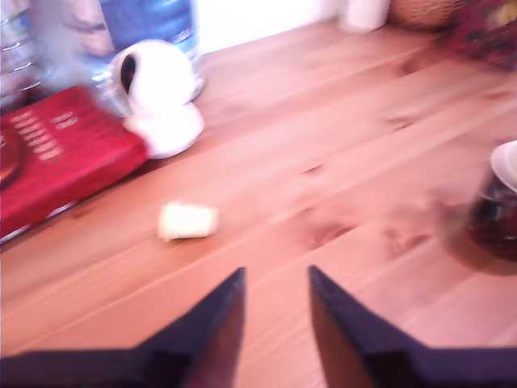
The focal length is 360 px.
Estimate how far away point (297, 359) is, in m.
0.272
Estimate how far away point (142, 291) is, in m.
0.313
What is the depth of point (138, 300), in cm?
30.7
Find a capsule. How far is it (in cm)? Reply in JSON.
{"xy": [187, 221], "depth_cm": 33.4}
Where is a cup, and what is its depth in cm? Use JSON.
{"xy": [492, 212], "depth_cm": 30.9}
